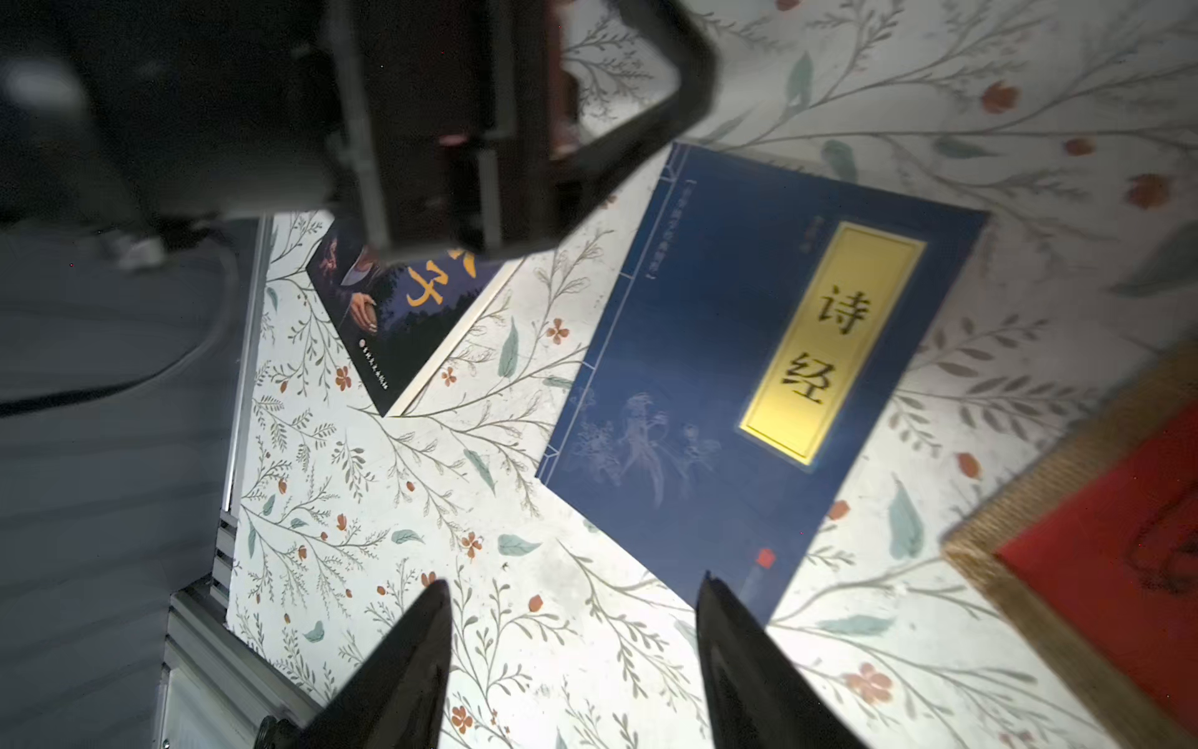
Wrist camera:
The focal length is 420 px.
<question>Let me know whether the navy book exceeds 20 cm in width. Return a boolean.</question>
<answer>False</answer>
<question>distance from camera to the navy book? Answer in a sentence.</question>
<answer>The depth of the navy book is 20.2 cm.</answer>
